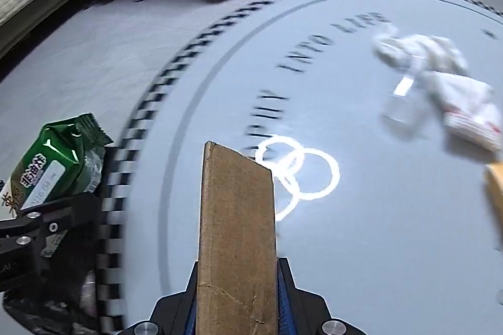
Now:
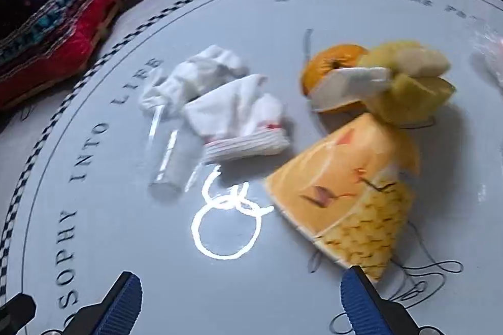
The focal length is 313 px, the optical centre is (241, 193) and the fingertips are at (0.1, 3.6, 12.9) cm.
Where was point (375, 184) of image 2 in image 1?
out of view
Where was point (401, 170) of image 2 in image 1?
out of view
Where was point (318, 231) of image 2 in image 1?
out of view
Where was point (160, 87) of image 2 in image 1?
[399, 42]
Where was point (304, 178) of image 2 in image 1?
out of view
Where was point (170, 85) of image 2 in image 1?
[412, 46]
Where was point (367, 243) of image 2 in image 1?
out of view
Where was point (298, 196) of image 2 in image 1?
out of view
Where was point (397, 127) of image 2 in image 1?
out of view
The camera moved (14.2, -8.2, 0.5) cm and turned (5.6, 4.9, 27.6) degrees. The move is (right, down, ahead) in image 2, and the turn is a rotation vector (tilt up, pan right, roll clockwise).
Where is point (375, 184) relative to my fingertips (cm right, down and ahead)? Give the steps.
Same point in image 1: out of view, so can't triangulate
Estimated depth ≈ 16.6 cm
Right of the camera ≈ 7.6 cm
Down from the camera ≈ -0.5 cm
Offset = (right, down, depth) − fingertips = (7.6, -0.5, 16.6) − (0.1, 3.6, 12.9) = (7.5, -4.1, 3.7) cm
If I closed now, would that point be between the fingertips? no
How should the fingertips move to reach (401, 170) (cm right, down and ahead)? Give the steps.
Same point in image 1: out of view, so can't triangulate
Estimated depth ≈ 16.3 cm
Right of the camera ≈ 9.2 cm
Down from the camera ≈ -1.3 cm
Offset = (right, down, depth) − fingertips = (9.2, -1.3, 16.3) − (0.1, 3.6, 12.9) = (9.1, -4.9, 3.4) cm
If I closed now, would that point be between the fingertips? no
